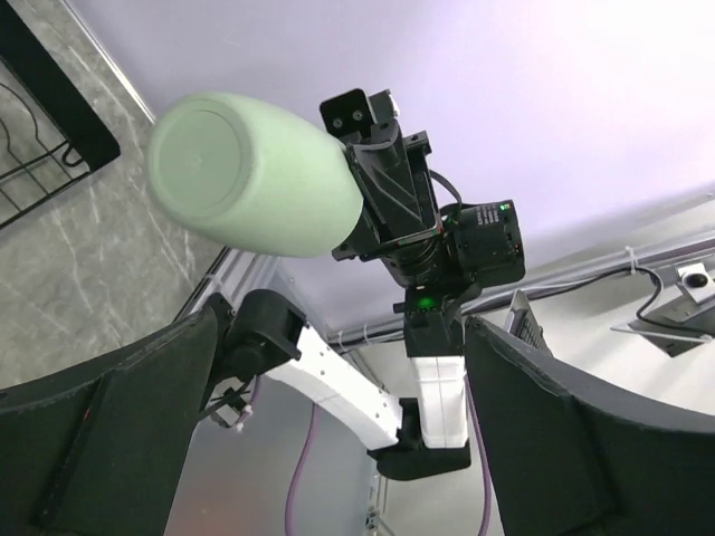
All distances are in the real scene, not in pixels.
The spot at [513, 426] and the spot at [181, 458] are 90 mm apart.
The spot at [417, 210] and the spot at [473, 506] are 1096 mm apart.
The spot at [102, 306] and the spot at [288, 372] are 207 mm apart.
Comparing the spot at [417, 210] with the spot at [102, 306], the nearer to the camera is the spot at [417, 210].
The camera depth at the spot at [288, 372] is 485 mm.
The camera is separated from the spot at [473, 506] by 1123 mm.
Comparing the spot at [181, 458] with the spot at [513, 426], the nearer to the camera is the spot at [513, 426].
